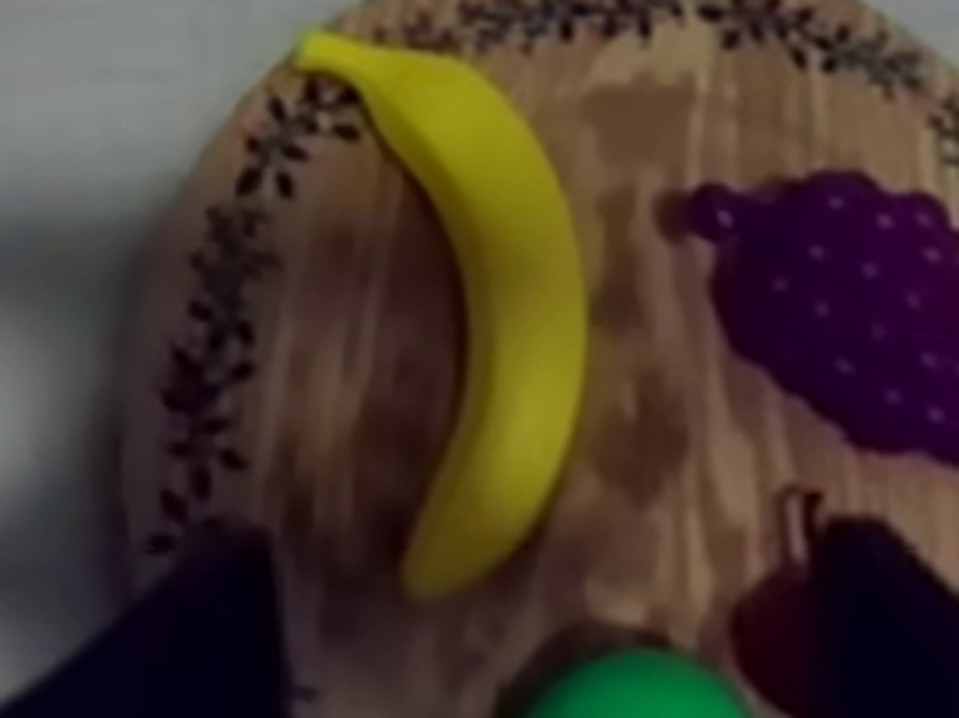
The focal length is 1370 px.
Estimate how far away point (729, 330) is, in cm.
38.2
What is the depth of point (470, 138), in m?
0.337
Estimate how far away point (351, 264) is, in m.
0.351
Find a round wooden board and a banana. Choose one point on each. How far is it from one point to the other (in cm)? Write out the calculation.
Round wooden board: pixel (694, 68), depth ≈ 39.5 cm
Banana: pixel (449, 127), depth ≈ 33.7 cm
Difference in the image plane ≈ 7.0 cm
Depth difference = 39.5 − 33.7 = 5.8 cm
Total distance = √(difference in the image plane² + depth difference²) = √(7.0² + 5.8²) = 9.1 cm
